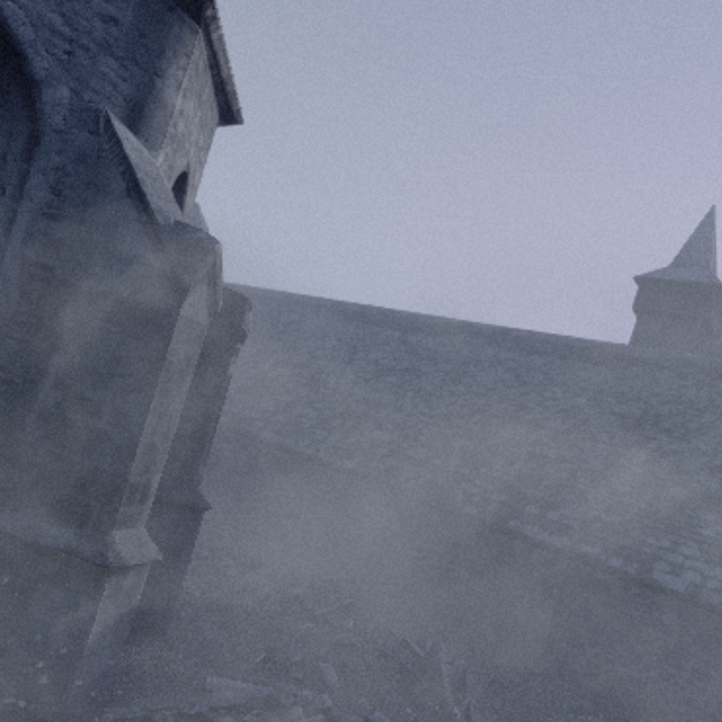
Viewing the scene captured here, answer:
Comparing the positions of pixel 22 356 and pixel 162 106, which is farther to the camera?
pixel 162 106

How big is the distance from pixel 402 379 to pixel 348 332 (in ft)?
17.5

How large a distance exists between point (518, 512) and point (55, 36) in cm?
1131

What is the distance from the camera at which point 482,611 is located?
13.1m

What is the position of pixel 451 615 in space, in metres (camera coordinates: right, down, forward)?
(2.10, 5.93, 13.64)

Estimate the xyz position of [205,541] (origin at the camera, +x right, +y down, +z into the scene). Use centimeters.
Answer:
(-372, 453, 1568)

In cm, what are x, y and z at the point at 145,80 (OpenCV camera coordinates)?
(-195, -256, 686)

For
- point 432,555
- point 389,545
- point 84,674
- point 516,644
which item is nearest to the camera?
point 84,674

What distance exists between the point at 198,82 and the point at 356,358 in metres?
16.1

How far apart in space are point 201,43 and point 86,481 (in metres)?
4.62

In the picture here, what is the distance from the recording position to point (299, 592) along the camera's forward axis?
511 inches

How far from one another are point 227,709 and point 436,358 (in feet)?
53.0

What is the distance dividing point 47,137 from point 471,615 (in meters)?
11.6

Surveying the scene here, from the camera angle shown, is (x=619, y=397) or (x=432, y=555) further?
(x=619, y=397)

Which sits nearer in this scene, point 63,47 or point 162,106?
point 63,47

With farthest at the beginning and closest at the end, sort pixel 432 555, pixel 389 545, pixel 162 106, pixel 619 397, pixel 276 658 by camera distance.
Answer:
pixel 619 397
pixel 389 545
pixel 432 555
pixel 276 658
pixel 162 106

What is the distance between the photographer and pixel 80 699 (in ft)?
19.2

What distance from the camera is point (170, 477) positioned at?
927 cm

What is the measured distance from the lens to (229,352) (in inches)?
376

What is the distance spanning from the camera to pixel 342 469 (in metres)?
16.9

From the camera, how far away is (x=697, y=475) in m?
13.1

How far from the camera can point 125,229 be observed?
643cm

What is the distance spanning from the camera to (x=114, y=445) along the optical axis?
6.11m
